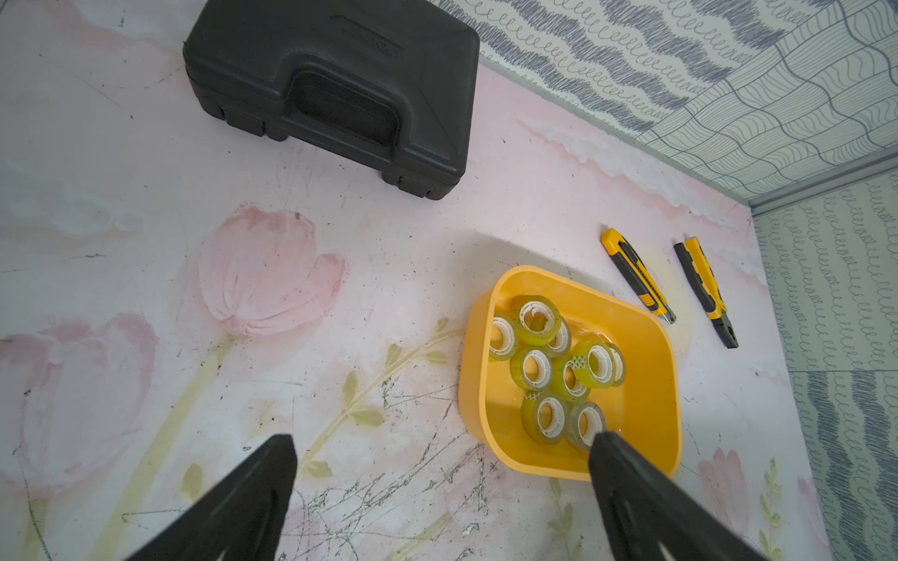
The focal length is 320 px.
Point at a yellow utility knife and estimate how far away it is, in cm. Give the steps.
Position in the image: (622, 252)
Opposite edges: (606, 230), (670, 323)
Span in pixels = √((670 - 606)² + (323 - 230)²) = 113 px
Actual span ≈ 15.7 cm
Depth = focal length · actual span / span in pixels = 320 · 15.7 / 113 = 44.5 cm
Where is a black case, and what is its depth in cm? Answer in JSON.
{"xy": [353, 76], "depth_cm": 27.1}
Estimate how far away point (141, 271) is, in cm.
23.0
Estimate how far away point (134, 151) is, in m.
0.25
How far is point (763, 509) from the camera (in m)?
0.44
